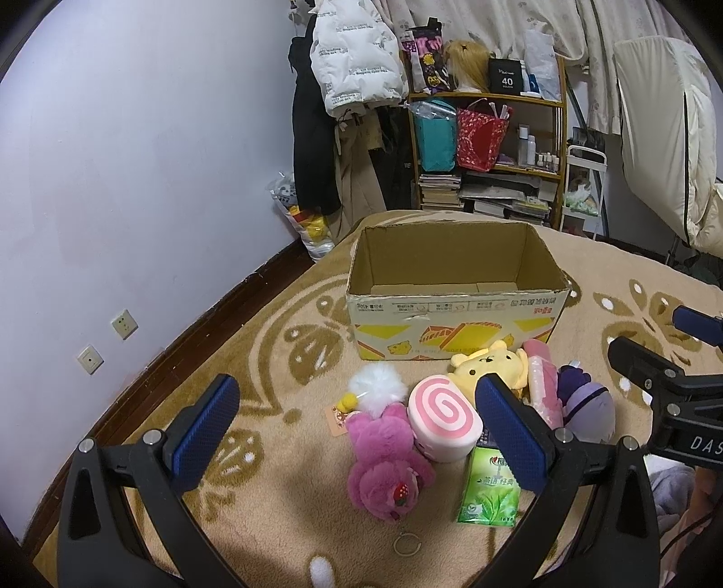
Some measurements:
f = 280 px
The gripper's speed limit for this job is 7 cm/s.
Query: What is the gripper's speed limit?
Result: The gripper's speed limit is 7 cm/s.
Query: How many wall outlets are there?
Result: There are two wall outlets.
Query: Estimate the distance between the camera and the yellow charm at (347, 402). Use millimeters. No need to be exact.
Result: 253 mm
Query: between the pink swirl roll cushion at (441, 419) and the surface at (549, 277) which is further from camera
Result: the surface at (549, 277)
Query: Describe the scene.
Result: A robot gripper faces a floral-patterned tan blanket with a cardboard box and a group of soft toys on it. A pale wall is on the left, and clothes hang near a cluttered shelf at the back.
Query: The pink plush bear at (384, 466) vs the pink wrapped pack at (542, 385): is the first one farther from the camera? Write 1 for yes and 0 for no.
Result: 0
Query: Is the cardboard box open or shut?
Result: Open
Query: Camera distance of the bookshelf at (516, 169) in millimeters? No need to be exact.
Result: 954 mm
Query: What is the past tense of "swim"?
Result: Swam
